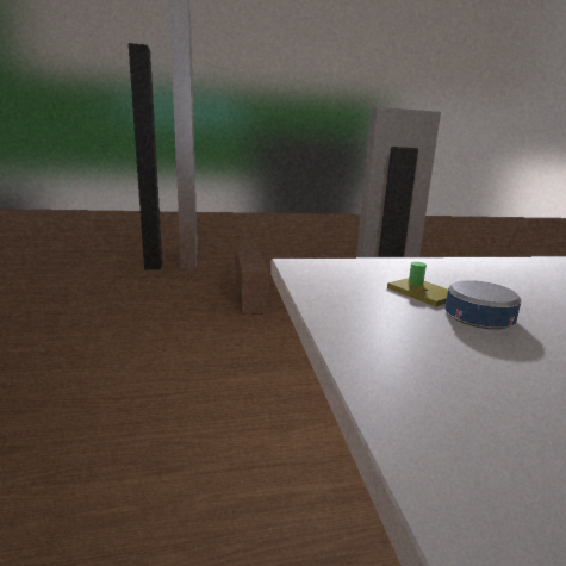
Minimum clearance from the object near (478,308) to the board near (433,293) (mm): 7
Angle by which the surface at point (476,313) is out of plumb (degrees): 0
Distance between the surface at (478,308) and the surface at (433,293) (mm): 96
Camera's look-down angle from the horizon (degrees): 19
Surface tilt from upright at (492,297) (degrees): 88
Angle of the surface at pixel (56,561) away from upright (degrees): 90
